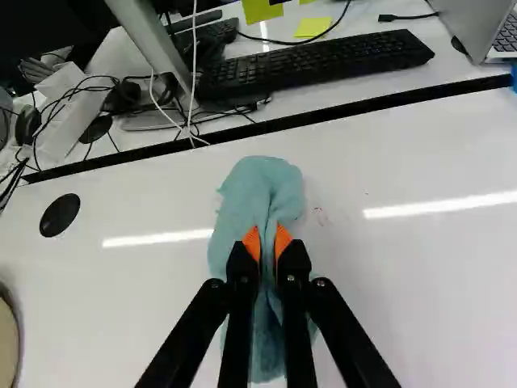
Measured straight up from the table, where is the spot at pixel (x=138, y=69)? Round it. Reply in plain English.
It's 4cm up.

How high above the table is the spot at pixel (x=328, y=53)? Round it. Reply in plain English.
Its height is 3cm.

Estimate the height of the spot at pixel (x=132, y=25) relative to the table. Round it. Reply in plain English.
Its height is 17cm.

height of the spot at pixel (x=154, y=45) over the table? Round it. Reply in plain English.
It's 14cm up.

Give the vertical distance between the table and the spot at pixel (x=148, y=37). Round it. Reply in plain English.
It's 15cm up.

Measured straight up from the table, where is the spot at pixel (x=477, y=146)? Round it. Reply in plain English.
Its height is 0cm.

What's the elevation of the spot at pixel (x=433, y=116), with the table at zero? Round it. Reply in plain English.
It's 0cm up.

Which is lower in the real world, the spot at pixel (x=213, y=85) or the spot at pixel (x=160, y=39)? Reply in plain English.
It's the spot at pixel (x=213, y=85).

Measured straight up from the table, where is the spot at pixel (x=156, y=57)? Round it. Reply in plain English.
Its height is 12cm.

